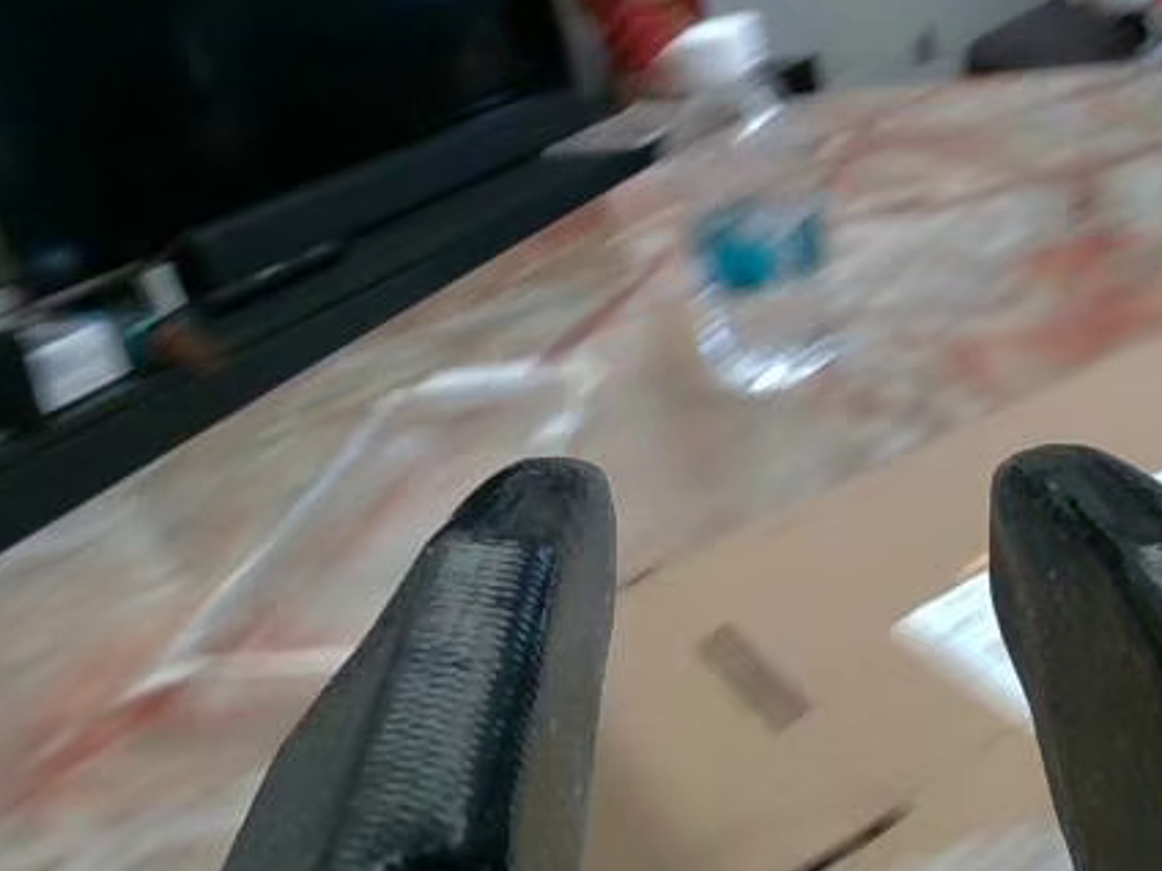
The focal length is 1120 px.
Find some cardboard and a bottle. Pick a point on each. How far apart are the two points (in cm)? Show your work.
Cardboard: pixel (785, 760), depth ~ 23.0 cm
Bottle: pixel (760, 217), depth ~ 40.9 cm
Difference across the image ~ 14.2 cm
Depth difference = 40.9 - 23.0 = 17.9 cm
Straight-line distance = sqrt(difference across the image**2 + depth difference**2) = sqrt(14.2**2 + 17.9**2) = 22.8 cm
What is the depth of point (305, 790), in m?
0.06
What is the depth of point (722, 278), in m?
0.42
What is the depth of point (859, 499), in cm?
32.5
